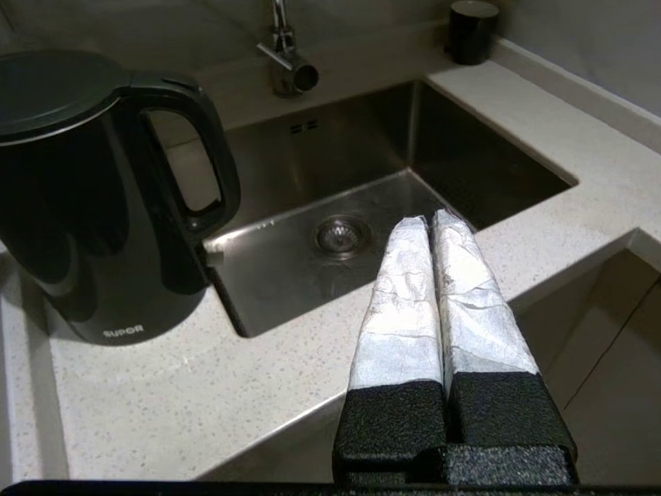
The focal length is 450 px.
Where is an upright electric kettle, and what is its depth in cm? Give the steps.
Location: (78, 193)
Endpoints: (5, 245), (200, 88)
Size in pixels = √((200 - 5)² + (245 - 88)²) = 250 px
True size ≈ 18.4 cm
Depth = focal length · true size / size in pixels = 450 · 18.4 / 250 = 33.1 cm
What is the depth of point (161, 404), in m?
0.39
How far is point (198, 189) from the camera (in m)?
0.67
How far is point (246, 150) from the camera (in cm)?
70.4
